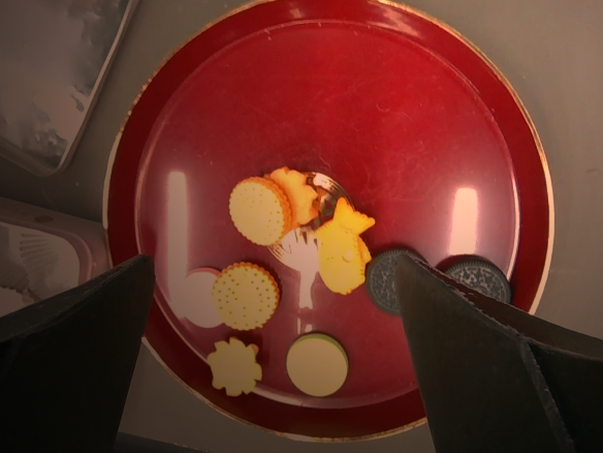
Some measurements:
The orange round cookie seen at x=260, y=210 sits 27.5 centimetres from the camera.
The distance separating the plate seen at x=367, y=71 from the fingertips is 17.8 centimetres.
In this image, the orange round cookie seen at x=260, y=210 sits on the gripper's left.
